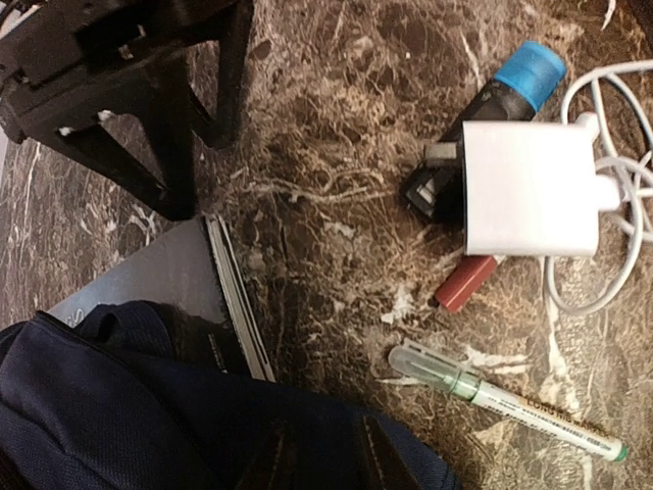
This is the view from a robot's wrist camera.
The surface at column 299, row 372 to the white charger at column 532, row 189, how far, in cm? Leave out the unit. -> 13.8
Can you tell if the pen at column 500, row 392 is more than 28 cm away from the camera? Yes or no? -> No
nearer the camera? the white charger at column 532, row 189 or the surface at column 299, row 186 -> white charger at column 532, row 189
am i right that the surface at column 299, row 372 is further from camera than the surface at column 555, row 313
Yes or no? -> Yes
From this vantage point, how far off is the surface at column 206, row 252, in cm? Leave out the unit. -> 19.1
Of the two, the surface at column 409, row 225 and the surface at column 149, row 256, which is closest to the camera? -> surface at column 409, row 225
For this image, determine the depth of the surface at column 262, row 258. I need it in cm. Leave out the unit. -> 18.6
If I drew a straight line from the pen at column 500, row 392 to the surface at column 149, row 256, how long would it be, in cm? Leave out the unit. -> 21.0
